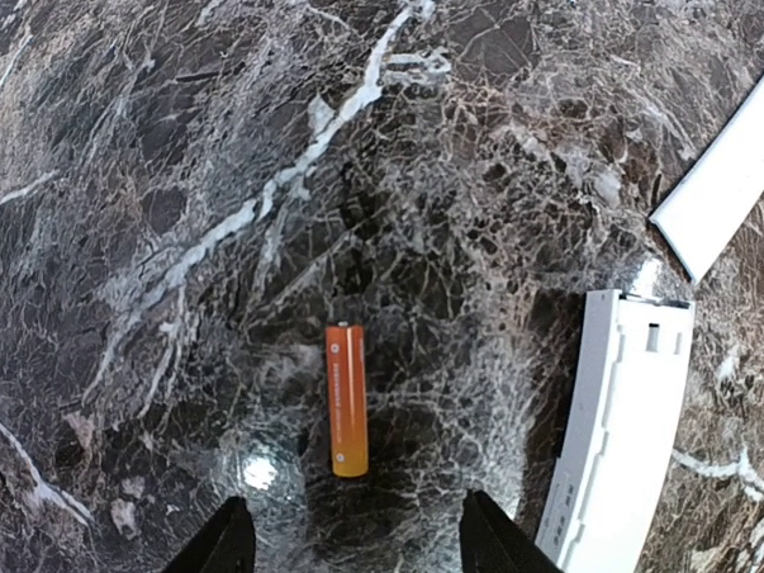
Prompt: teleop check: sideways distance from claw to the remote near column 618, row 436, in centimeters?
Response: For the remote near column 618, row 436: 6.9 cm to the right.

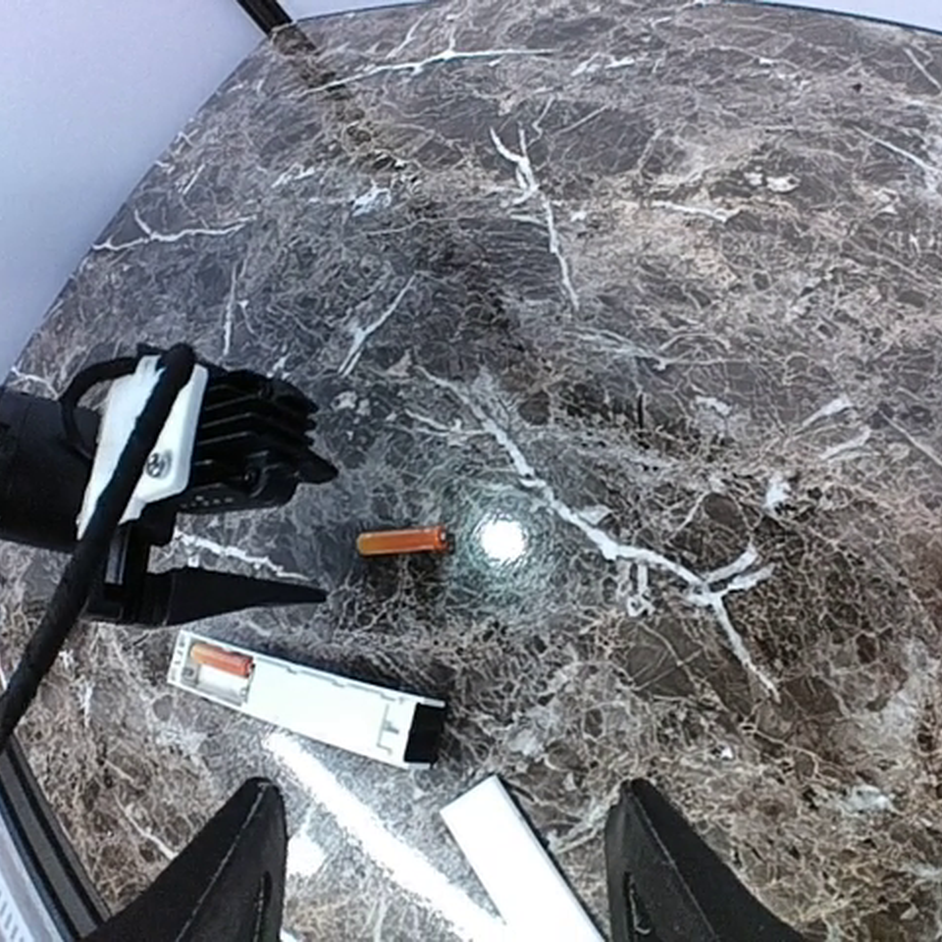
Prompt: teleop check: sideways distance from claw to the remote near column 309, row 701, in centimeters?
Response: For the remote near column 309, row 701: 6.0 cm to the left.

